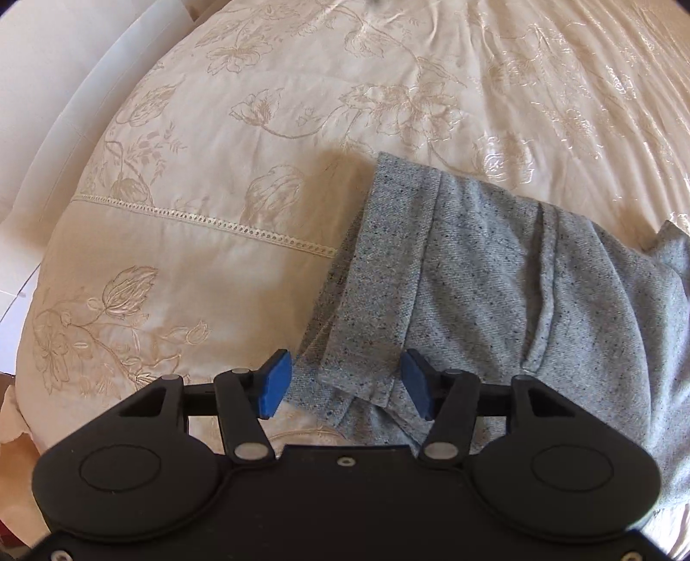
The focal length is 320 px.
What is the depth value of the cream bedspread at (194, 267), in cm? The camera is 21.0 centimetres from the cream bedspread at (194, 267).
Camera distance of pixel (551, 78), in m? I'd estimate 0.234 metres.
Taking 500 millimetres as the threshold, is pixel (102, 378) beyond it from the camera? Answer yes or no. no
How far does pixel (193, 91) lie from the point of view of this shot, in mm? I'd say 242 millimetres.
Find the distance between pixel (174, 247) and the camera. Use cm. Looks like 21.4 centimetres.
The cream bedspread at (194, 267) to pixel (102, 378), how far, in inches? ~4.9 inches
